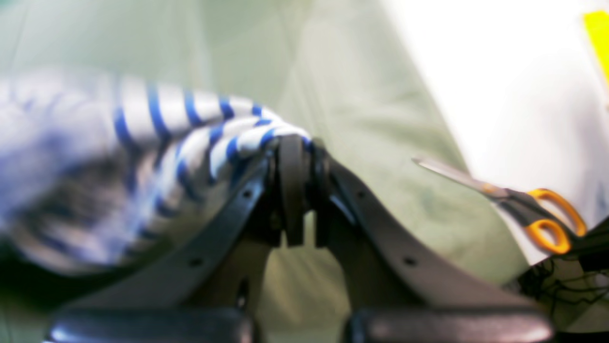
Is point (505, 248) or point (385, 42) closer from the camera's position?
point (505, 248)

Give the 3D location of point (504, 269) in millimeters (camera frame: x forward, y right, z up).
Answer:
(277, 214, -104)

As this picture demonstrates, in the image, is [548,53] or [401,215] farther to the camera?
[548,53]

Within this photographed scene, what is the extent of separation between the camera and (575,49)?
0.417 metres

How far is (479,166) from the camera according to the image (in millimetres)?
321

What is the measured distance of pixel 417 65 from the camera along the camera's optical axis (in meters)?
0.370

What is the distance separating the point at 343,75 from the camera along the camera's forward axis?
355 mm

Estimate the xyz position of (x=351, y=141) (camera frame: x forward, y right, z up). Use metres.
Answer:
(0.319, 0.056, 0.037)

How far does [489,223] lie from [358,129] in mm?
184

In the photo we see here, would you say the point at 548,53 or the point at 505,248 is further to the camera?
the point at 548,53

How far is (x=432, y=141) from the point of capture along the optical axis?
0.329 m

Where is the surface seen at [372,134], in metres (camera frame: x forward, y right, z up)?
(0.325, 0.084, 0.047)

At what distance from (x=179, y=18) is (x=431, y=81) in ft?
1.197

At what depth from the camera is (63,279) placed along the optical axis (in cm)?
21.9

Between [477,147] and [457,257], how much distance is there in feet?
0.473

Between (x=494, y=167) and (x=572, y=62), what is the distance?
0.264 metres

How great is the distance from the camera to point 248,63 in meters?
0.348

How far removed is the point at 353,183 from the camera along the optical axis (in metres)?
0.087

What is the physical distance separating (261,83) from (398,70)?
0.192 meters

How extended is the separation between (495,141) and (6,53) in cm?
62.8

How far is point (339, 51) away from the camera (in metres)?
0.371
